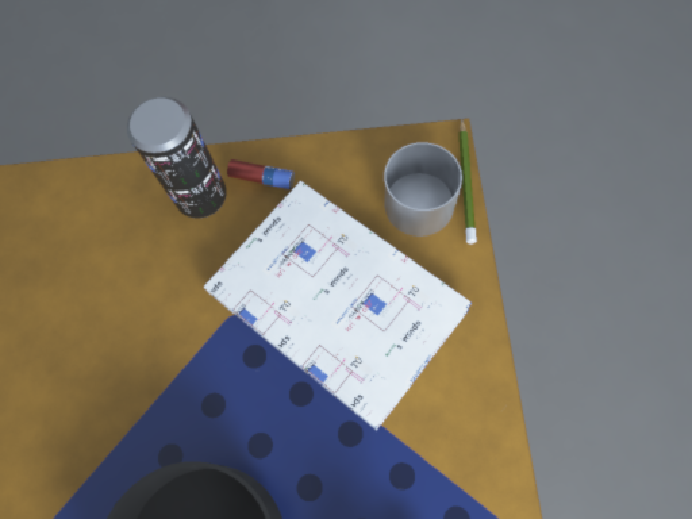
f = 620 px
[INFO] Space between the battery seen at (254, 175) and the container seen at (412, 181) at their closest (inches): 3.7
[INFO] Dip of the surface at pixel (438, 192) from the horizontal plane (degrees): 0
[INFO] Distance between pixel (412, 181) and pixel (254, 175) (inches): 6.2
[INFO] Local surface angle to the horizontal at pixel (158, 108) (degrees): 0
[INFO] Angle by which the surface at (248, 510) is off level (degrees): 0
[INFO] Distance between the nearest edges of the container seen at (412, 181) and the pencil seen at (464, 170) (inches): 0.3
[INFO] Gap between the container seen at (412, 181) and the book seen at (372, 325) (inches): 0.9
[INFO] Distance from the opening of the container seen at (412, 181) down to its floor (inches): 2.1
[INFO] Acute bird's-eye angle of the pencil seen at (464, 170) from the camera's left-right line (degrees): 90
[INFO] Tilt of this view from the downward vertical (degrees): 21
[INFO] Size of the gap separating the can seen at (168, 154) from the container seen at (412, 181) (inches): 6.2
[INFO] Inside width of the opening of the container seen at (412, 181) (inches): 2.6
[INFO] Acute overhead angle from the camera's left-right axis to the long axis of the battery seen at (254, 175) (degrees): 14
